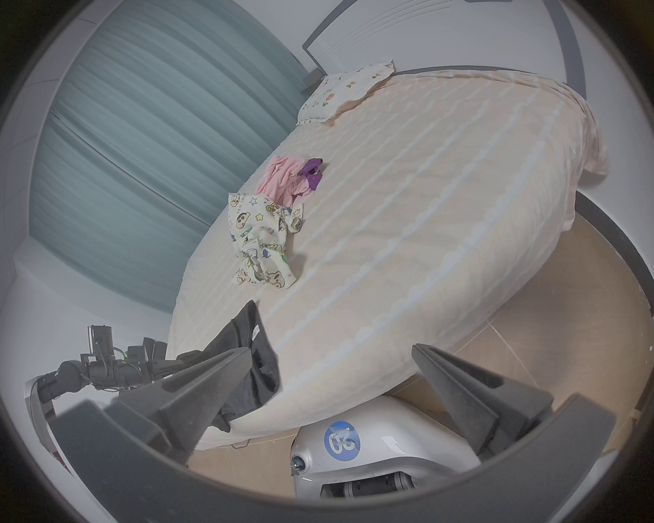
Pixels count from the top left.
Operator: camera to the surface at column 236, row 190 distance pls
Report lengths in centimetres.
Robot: Roughly 151.4 centimetres
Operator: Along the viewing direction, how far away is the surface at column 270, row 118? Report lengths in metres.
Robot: Roughly 1.245 metres
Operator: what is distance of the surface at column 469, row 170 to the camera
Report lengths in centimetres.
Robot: Roughly 21.0 centimetres
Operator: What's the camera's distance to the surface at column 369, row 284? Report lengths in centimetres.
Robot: Roughly 24.6 centimetres
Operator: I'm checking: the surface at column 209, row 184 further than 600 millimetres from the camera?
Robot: Yes
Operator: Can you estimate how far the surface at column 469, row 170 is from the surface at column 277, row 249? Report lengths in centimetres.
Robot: Roughly 37.9 centimetres
